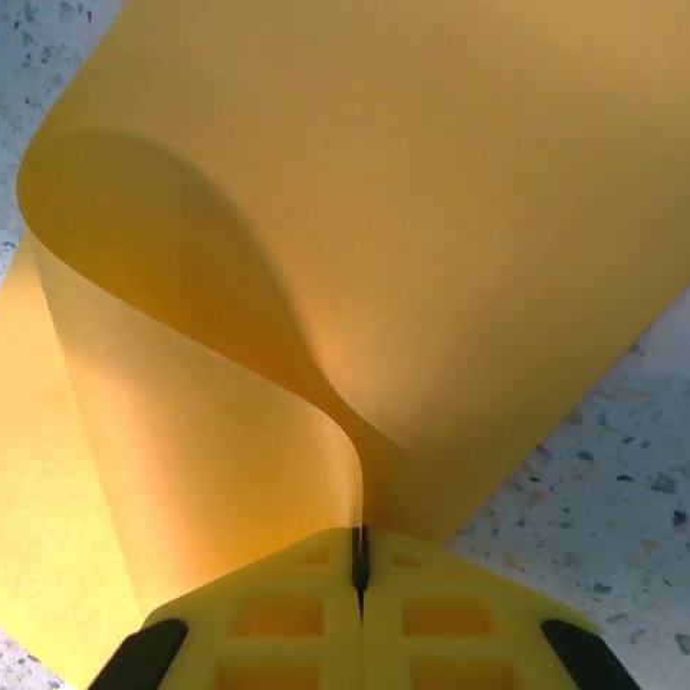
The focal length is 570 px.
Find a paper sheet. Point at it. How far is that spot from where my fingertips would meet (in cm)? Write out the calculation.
Where the fingertips would meet: at (362, 559), depth ≈ 9.3 cm
Paper sheet: at (354, 237), depth ≈ 8.7 cm
Ahead = object depth - fingertip depth = 8.7 - 9.3 = -0.6 cm
Right of the fingertips ≈ -0.1 cm
Down from the fingertips ≈ -5.2 cm
Distance = √(ahead² + right² + down²) = √((-0.6)² + (-0.1)² + (-5.2)²) = 5.2 cm
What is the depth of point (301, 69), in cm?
8.4
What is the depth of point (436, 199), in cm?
8.2
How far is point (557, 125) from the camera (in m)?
0.07
